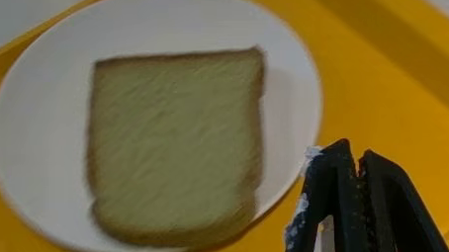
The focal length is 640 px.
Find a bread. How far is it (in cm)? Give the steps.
Location: (174, 161)
Edges: (88, 146), (261, 148)
Size in pixels = √((261 − 88)² + (148 − 146)²) = 173 px
True size ≈ 10.2 cm
Depth = focal length × true size / size in pixels = 640 × 10.2 / 173 = 37.7 cm
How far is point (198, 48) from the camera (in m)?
0.43
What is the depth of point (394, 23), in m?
0.42
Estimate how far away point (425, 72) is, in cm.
41.9
